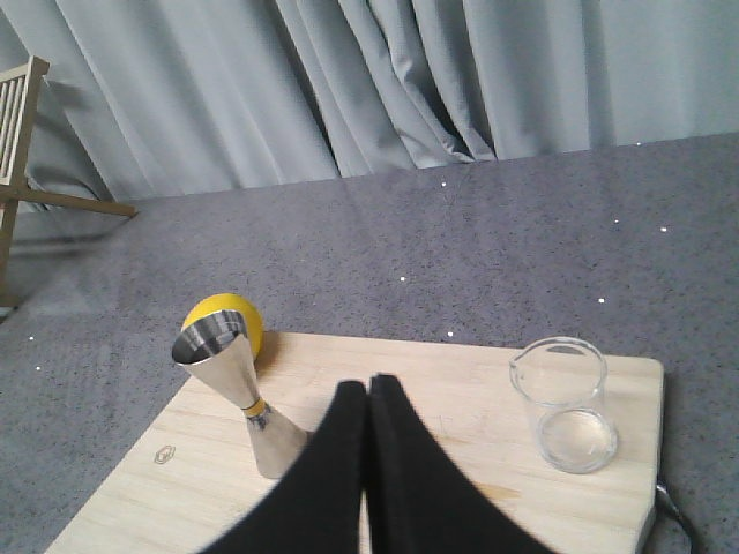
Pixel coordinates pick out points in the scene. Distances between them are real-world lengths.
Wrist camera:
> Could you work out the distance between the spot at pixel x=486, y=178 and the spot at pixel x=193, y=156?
I'd say 48 cm.
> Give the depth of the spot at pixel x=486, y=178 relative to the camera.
Roughly 67 cm from the viewpoint.
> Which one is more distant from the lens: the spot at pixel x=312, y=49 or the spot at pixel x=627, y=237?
It's the spot at pixel x=312, y=49.
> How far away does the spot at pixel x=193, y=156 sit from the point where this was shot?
90 cm from the camera.
